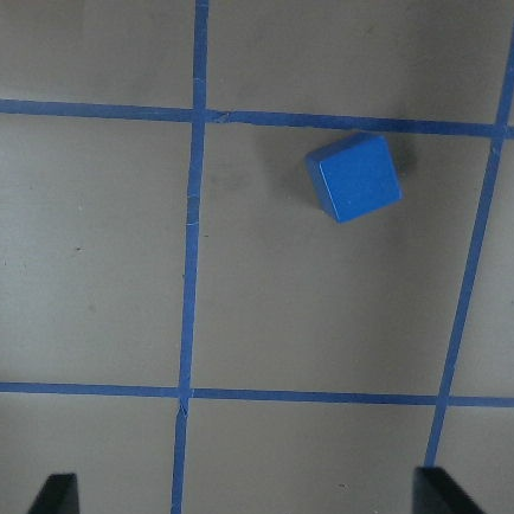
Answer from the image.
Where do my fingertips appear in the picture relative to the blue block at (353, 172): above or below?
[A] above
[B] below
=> [B] below
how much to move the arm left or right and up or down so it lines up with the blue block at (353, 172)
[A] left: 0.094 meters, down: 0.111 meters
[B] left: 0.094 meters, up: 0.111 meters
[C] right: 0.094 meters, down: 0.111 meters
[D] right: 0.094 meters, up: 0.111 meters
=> [D] right: 0.094 meters, up: 0.111 meters
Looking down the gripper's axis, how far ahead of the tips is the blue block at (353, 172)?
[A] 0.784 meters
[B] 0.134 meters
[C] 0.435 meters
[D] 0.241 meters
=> [D] 0.241 meters
